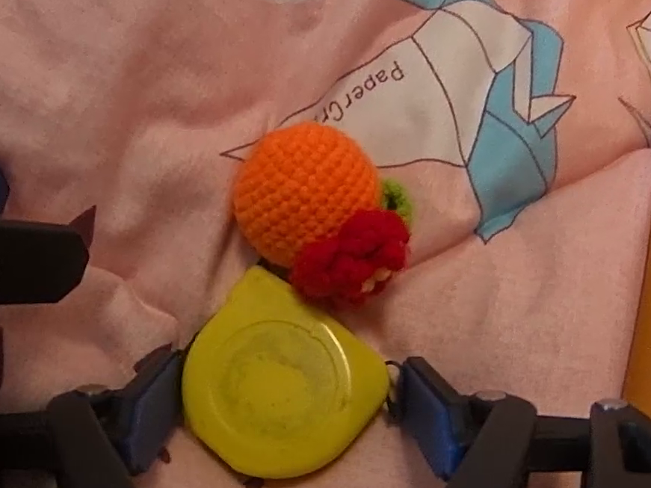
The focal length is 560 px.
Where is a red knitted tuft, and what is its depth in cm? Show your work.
Pixel: (350, 258)
Edge pixels: (302, 295), (407, 226)
Size in the image = sqrt((407 - 302)**2 + (295 - 226)**2) = 126 px
True size ~ 2.8 cm
Depth = focal length * true size / size in the image = 560 * 2.8 / 126 = 12.4 cm
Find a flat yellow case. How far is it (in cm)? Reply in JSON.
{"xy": [280, 396], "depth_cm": 11.6}
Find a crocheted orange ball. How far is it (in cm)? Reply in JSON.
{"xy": [303, 196], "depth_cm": 12.4}
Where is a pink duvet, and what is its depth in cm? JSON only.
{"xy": [3, 46], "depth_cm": 11.7}
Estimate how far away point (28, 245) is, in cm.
9.7
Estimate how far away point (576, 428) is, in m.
0.085
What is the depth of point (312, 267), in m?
0.123
